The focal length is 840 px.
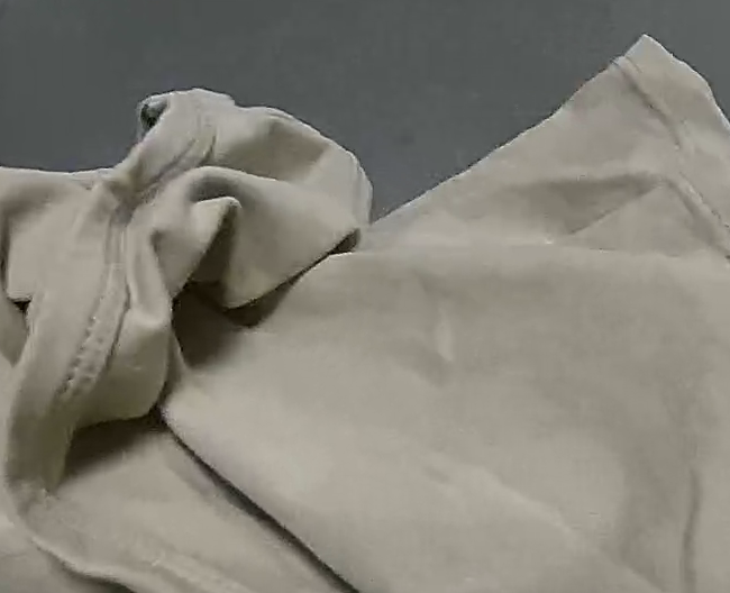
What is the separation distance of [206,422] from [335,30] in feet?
0.756

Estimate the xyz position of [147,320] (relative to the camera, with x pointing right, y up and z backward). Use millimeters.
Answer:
(-37, -4, -143)

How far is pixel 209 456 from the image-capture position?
13.9 centimetres

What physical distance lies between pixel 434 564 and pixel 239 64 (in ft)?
0.892

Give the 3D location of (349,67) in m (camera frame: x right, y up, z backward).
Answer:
(-0.004, 0.085, -0.305)

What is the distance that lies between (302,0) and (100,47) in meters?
0.134

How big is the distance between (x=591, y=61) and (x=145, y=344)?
17.5cm

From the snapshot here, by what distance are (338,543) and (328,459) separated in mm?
15

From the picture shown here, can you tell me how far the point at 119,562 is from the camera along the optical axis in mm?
128

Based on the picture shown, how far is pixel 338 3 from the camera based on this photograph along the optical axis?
1.136 ft

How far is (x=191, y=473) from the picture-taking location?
0.143 m

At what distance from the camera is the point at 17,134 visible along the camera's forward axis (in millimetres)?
410

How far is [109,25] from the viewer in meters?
0.454

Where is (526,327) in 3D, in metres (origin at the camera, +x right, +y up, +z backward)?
(0.027, -0.005, -0.141)

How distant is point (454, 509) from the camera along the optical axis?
0.125m

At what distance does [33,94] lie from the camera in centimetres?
43.6

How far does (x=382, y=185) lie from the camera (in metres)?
0.251
